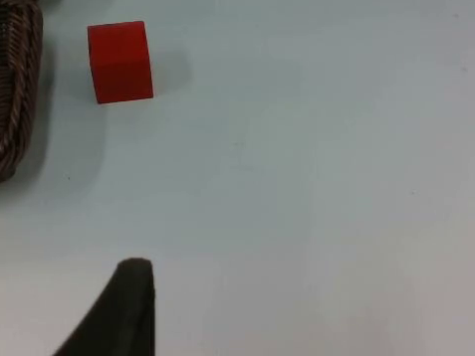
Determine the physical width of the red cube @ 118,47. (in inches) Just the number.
1.8
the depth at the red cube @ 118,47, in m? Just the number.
0.497
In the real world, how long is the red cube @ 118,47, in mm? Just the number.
66
